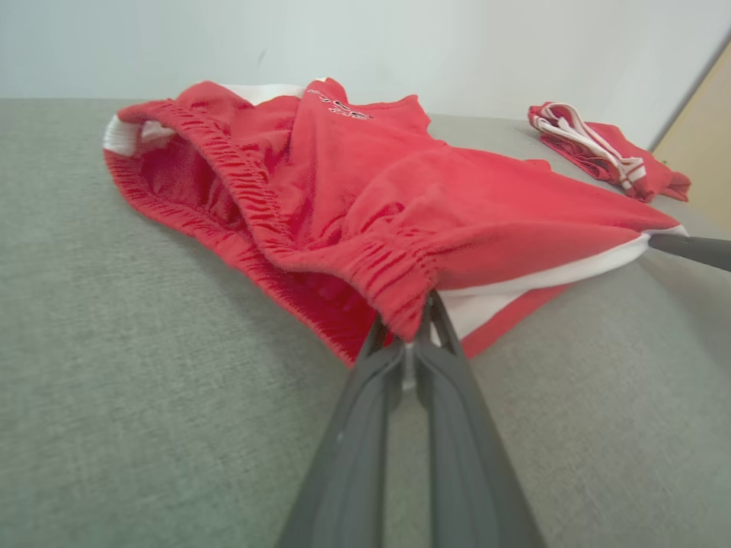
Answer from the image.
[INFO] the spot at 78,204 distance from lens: 18.8 cm
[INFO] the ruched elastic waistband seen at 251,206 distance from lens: 15.8 cm
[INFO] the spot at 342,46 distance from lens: 52.1 cm
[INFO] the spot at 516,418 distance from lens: 16.1 cm
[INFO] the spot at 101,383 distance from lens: 12.9 cm
